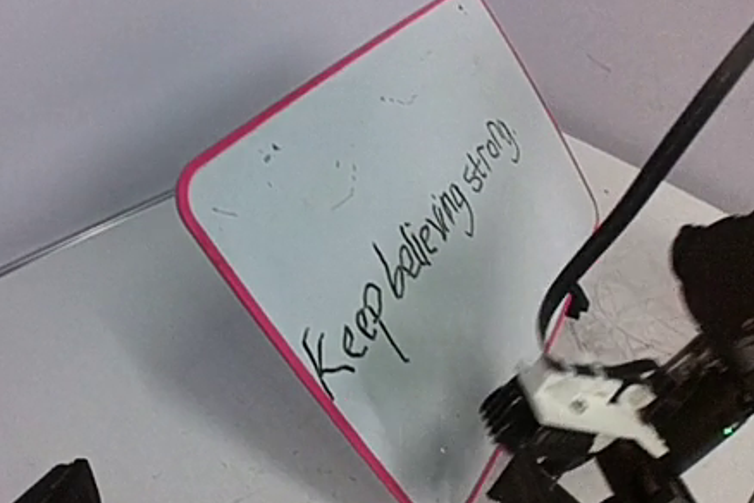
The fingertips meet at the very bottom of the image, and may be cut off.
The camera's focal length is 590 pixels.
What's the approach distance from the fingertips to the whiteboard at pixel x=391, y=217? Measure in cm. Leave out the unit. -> 28.0
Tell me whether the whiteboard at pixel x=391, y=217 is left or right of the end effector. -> right
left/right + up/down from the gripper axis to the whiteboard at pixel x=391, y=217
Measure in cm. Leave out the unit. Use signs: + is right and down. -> [5.8, 9.0]
